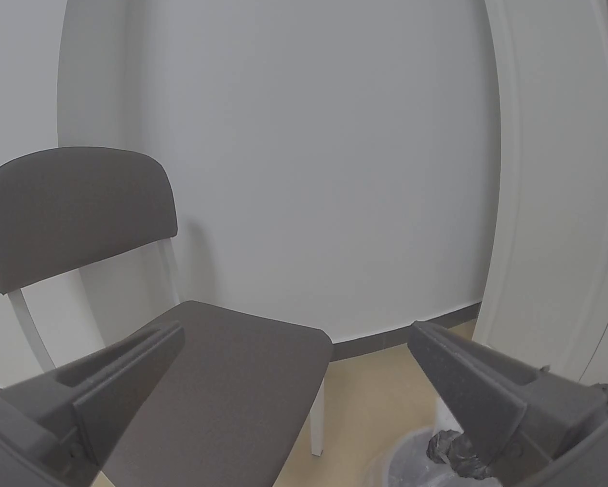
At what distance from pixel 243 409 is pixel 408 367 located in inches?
30.70

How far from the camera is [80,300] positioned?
403mm

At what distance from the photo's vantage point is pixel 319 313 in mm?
858

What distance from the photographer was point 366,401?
75.7cm

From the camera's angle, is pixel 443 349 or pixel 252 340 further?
pixel 252 340

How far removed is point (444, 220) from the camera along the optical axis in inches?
33.10

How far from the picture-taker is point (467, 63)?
0.655m

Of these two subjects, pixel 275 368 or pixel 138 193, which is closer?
pixel 275 368

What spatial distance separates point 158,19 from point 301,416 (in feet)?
3.136

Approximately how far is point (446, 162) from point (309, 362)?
770 millimetres

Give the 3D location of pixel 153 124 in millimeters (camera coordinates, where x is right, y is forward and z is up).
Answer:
(-416, 564, 317)

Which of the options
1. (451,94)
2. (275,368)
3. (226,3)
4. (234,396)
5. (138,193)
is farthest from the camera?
(451,94)

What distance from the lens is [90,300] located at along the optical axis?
0.418 metres

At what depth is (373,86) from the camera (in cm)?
63.9

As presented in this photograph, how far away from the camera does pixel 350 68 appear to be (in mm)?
610

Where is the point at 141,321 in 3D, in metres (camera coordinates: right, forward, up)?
(-0.463, 0.635, -0.241)

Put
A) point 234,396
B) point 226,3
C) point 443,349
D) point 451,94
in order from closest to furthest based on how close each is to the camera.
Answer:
point 443,349 < point 234,396 < point 226,3 < point 451,94

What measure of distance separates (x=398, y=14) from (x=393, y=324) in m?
1.108

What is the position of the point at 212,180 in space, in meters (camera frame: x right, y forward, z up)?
(-0.254, 0.649, 0.170)

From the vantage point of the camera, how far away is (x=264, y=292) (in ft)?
2.599

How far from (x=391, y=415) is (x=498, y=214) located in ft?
2.257

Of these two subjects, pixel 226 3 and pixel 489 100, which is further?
pixel 489 100

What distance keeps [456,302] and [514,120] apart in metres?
0.770
